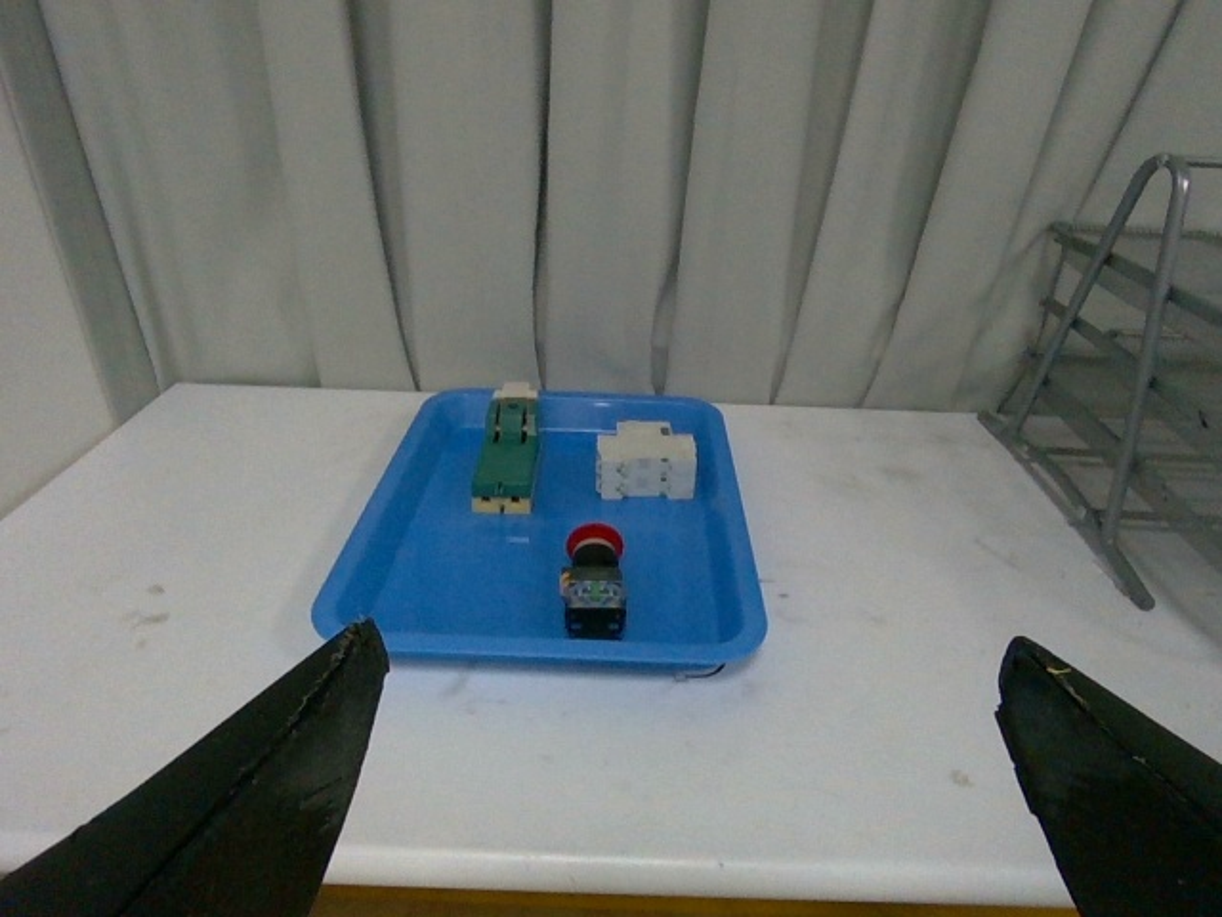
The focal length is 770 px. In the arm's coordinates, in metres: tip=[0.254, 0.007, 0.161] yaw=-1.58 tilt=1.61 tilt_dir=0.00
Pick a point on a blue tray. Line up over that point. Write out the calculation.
Blue tray: at (455, 583)
Spot straight below the gripper: below the picture
Error right in the picture ≈ -0.104 m
Error up in the picture ≈ 0.329 m
Picture right, in the arm's axes = (cos(yaw), sin(yaw)) = (cos(-1.58), sin(-1.58)) = (-0.009, -1.000)
Picture up, in the arm's axes = (-sin(yaw), cos(yaw)) = (1.000, -0.009)
Move = error right · picture right + error up · picture up = -0.104 · (-0.009, -1.000) + 0.329 · (1.000, -0.009) = (0.330, 0.101) m
New position = tip + move = (0.254, 0.007) + (0.330, 0.101) = (0.584, 0.108) m
Length of the move = √(0.330² + 0.101²) = 0.345 m
Lined up already (within 0.02 m)? 0.345 ≥ 0.02, so no
